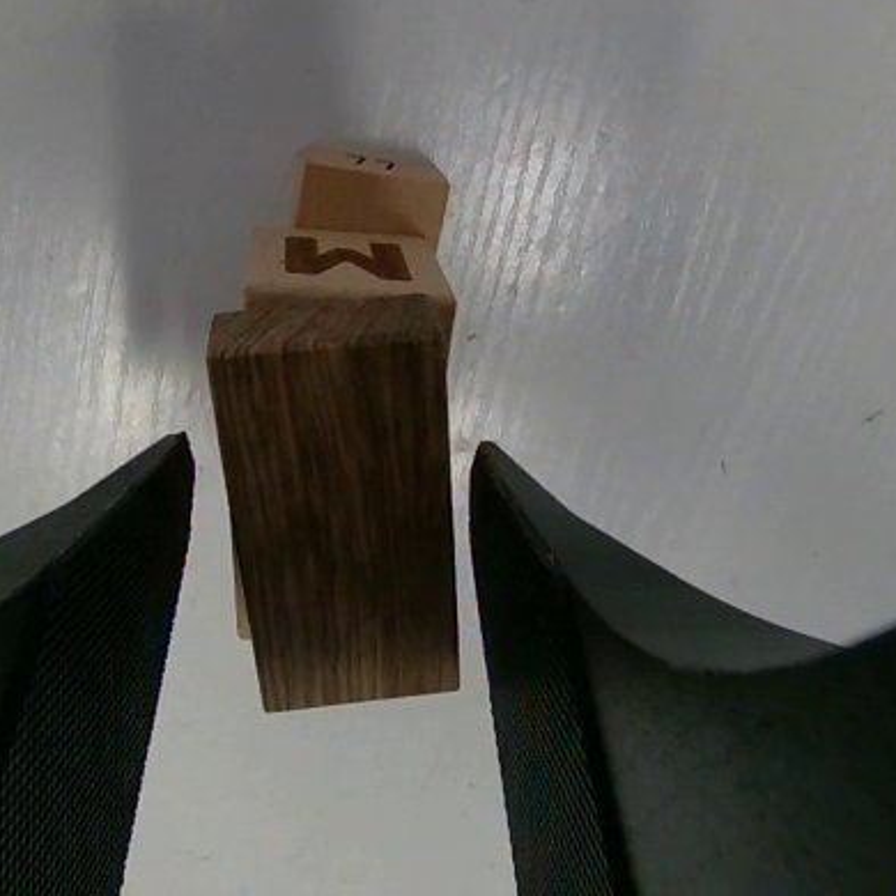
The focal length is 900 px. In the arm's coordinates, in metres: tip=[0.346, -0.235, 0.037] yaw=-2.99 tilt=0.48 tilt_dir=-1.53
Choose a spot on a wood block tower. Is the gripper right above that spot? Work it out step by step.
Wood block tower: pixel (320, 368)
Where the gripper would land: (326, 457)
Gap right in the image ≈ -0.001 m
Gap up in the image ≈ 0.029 m
Image right, in the arm's axes = (cos(yaw), sin(yaw)) = (cos(-2.99), sin(-2.99)) = (-0.989, -0.151)
Image up, in the arm's axes = (-sin(yaw), cos(yaw)) = (0.151, -0.989)
Move = gap right × image right + gap up × image up = -0.001 × (-0.989, -0.151) + 0.029 × (0.151, -0.989) = (0.005, -0.029) m
New position = tip + move = (0.346, -0.235) + (0.005, -0.029) = (0.351, -0.264) m
Distance to move = √(0.005² + (-0.029)²) = 0.029 m
Lined up (within 0.02 m)? 0.029 ≥ 0.02, so no
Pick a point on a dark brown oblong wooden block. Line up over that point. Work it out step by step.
Dark brown oblong wooden block: pixel (334, 506)
Where the gripper would land: (326, 457)
Gap right in the image ≈ 0.001 m
Gap up in the image ≈ 0.009 m, ignoring height (the point only appears below the landing spot because of the viewpoint)
Image right, in the arm's axes = (cos(yaw), sin(yaw)) = (cos(-2.99), sin(-2.99)) = (-0.989, -0.151)
Image up, in the arm's axes = (-sin(yaw), cos(yaw)) = (0.151, -0.989)
Move = gap right × image right + gap up × image up = 0.001 × (-0.989, -0.151) + 0.009 × (0.151, -0.989) = (0.000, -0.009) m
New position = tip + move = (0.346, -0.235) + (0.000, -0.009) = (0.346, -0.244) m
Distance to move = √(0.000² + (-0.009)²) = 0.009 m
Lined up to begin with (within 0.02 m)? 0.009 < 0.02, so yes
